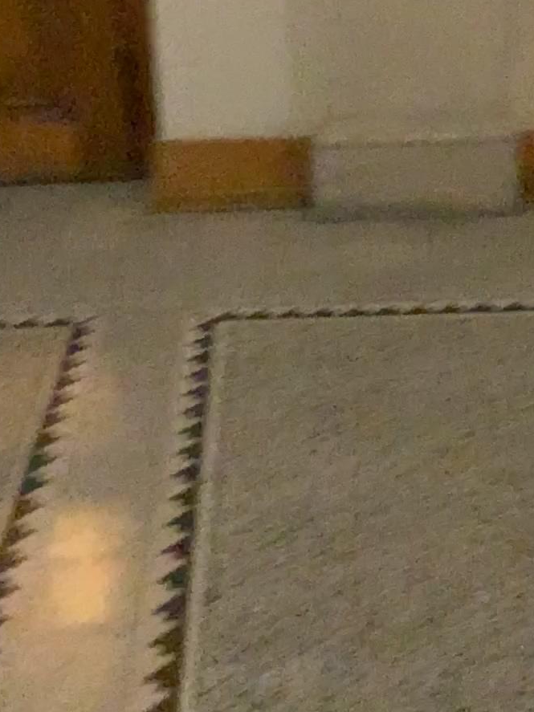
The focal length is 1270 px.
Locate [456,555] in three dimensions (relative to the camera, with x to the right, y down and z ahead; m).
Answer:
(0.34, 0.36, 2.33)

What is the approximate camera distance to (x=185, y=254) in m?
3.58

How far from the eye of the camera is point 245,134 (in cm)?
376

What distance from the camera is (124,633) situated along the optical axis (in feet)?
7.21

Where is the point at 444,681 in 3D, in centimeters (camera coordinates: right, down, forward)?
(28, 51, 207)

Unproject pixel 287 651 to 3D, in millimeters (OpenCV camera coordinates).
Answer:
(35, 475, 2132)

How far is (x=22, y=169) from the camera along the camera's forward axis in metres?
4.12

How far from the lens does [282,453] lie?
266 cm

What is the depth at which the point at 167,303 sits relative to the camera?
331 cm

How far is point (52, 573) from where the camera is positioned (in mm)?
2332

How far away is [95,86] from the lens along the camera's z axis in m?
3.88

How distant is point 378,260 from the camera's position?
3.48 metres
